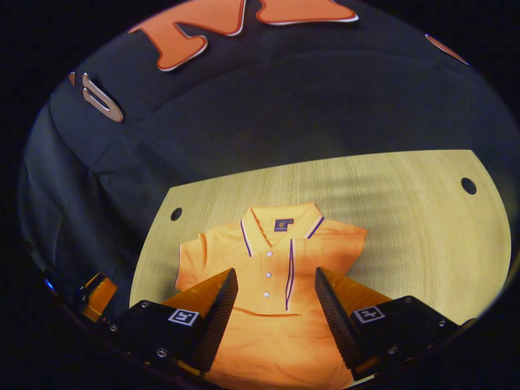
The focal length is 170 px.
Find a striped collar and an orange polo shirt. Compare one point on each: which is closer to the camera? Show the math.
Striped collar: at (259, 217), depth: about 37.1 cm
Orange polo shirt: at (276, 321), depth: about 21.8 cm
Compare the depths: 21.8 < 37.1
Closer: orange polo shirt
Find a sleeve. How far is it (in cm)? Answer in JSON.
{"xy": [192, 248], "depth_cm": 38.0}
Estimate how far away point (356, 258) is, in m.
0.251
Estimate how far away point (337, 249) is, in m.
0.268
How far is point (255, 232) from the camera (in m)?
0.343
